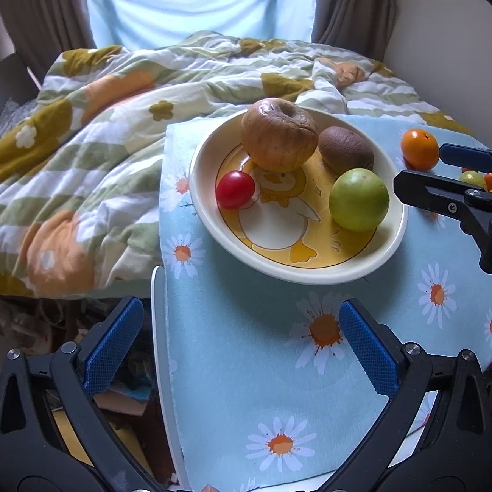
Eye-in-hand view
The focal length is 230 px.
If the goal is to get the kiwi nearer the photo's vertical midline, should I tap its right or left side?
Right
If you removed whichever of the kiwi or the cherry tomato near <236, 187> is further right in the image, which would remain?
The cherry tomato
